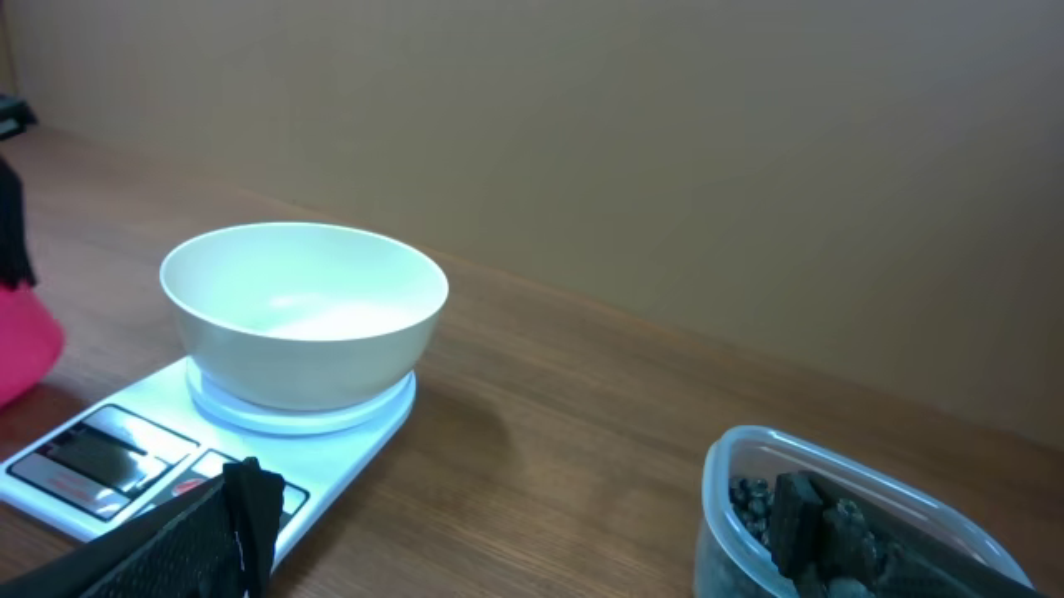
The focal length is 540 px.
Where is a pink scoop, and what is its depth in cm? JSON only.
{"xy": [30, 333], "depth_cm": 31.9}
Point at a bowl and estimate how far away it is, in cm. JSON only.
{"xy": [308, 299], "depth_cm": 40.4}
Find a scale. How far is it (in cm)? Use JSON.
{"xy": [150, 442], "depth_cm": 29.4}
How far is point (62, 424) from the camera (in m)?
0.318
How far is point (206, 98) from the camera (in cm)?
70.6
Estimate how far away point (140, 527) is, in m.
0.069
